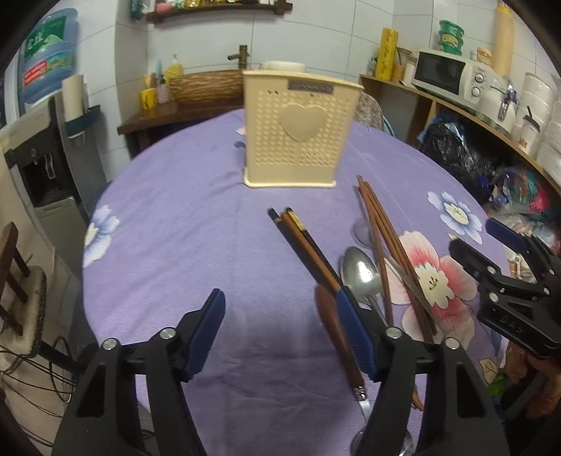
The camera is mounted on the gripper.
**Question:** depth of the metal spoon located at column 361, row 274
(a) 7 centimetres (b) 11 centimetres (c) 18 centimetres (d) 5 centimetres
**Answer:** c

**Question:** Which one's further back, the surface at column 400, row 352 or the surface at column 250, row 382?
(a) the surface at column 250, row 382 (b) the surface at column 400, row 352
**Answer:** a

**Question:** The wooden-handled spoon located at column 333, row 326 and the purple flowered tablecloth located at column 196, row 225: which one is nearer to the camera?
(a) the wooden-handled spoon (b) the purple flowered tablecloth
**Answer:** a

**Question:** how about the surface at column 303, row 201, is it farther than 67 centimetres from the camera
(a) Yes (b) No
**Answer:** b

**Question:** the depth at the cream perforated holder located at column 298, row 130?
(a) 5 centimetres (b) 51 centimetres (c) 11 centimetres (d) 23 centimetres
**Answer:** d

